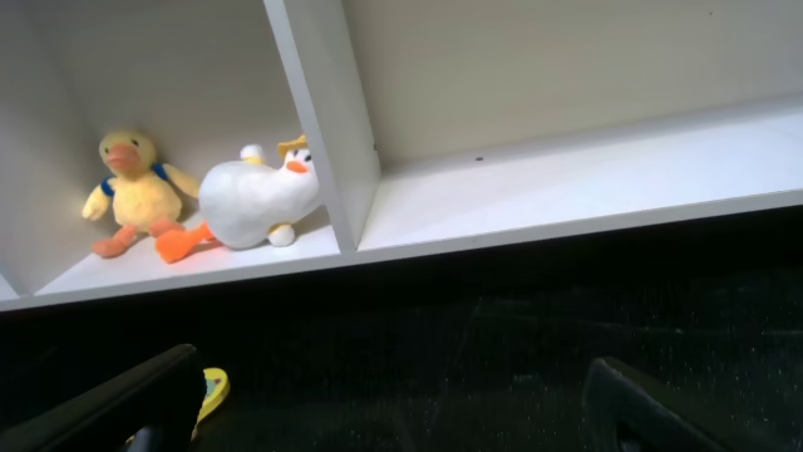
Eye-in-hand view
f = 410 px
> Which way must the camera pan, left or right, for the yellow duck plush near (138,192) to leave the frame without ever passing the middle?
right
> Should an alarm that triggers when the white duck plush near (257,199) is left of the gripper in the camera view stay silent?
no
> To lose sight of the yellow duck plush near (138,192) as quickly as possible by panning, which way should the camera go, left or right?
right
